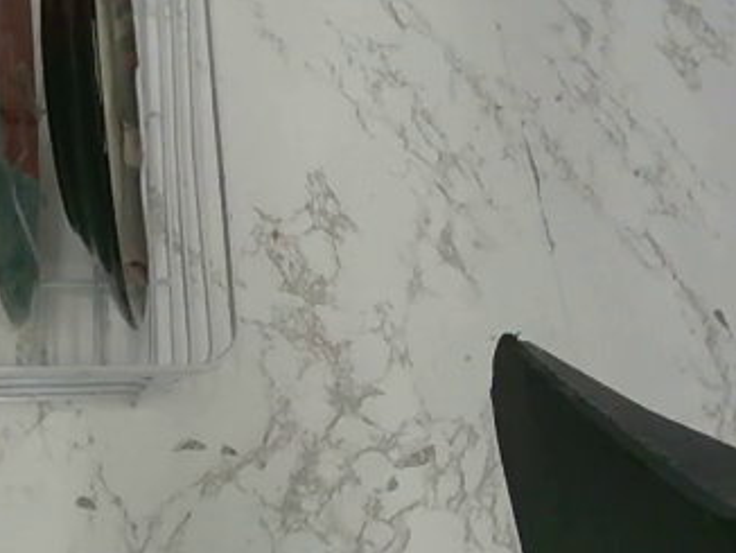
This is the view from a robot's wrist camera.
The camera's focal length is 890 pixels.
In this image, the depth of pixel (188, 436) is roughly 47 centimeters.
Pixel (150, 10) and pixel (206, 305) sit about 22 centimeters from each other.
Of the two, pixel (432, 104) and pixel (44, 247), the farther is pixel (432, 104).
From the lens, pixel (206, 305) is about 50 centimeters away.
Pixel (150, 10) has a depth from the camera of 57 centimeters.
Relative to the camera, pixel (301, 278) sits at a depth of 53 centimeters.
Pixel (522, 296) has a depth from the camera of 57 centimeters.
